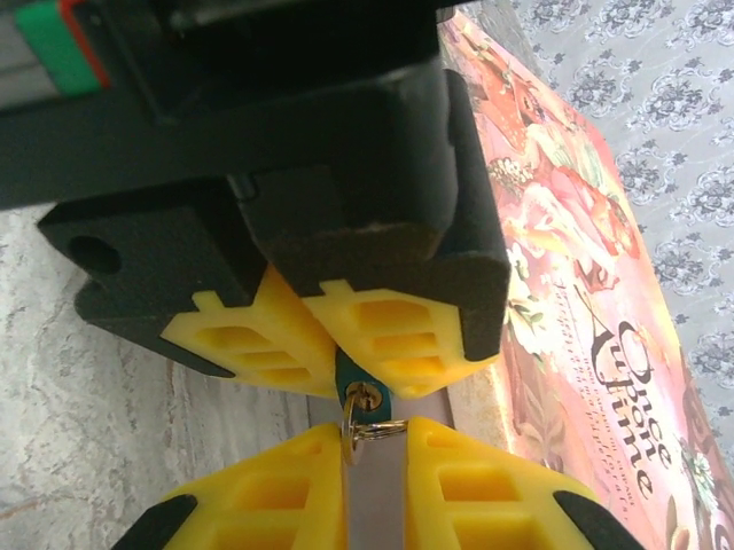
What's the camera-distance offset of the spot at (614, 37) beyond the spot at (75, 415)? Round it. Tell me briefly.
=> Depth difference is 39 centimetres.
Which is closest to the camera between the key near (350, 433) and the spot at (353, 292)? Tell me briefly.
=> Going with the spot at (353, 292).
How far is the spot at (177, 391) from where the picture was taken? Round it. Tell me briefly.
=> 14 centimetres from the camera.
